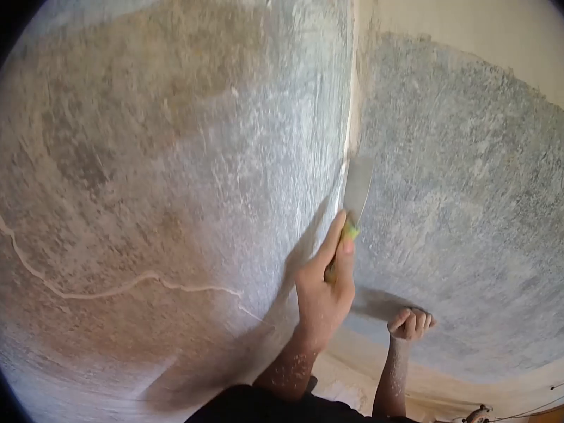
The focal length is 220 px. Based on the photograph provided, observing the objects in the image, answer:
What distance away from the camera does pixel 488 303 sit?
20.7cm

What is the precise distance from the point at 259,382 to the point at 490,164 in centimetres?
47.5

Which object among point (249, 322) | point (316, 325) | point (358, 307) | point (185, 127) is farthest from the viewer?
point (358, 307)

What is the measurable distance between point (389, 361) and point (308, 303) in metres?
0.344

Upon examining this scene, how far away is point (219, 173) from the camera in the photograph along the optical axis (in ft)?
0.423

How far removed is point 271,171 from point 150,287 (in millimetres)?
122

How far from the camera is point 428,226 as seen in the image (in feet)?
0.767

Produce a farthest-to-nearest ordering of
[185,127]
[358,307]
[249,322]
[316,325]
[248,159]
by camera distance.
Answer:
1. [358,307]
2. [249,322]
3. [316,325]
4. [248,159]
5. [185,127]

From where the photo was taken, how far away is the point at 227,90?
4.09 inches

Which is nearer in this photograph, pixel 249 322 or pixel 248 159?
pixel 248 159

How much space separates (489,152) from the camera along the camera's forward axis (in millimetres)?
132

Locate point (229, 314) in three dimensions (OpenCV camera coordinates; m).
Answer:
(-0.059, 0.110, 0.211)

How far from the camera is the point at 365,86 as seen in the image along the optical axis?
186mm

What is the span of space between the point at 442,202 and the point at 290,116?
7.78 inches

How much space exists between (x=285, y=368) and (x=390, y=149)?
33.4 centimetres

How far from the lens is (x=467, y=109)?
12.7 centimetres

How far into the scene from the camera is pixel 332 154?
233 mm

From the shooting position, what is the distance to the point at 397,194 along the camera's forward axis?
241 mm

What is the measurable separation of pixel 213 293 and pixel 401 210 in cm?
24.0

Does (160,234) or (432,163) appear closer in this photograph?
(160,234)

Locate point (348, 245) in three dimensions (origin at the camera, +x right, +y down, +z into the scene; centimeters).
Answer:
(7.5, 3.8, 23.6)

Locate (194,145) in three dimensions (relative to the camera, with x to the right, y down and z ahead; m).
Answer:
(-0.047, -0.035, 0.105)

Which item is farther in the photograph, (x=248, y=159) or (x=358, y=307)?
(x=358, y=307)
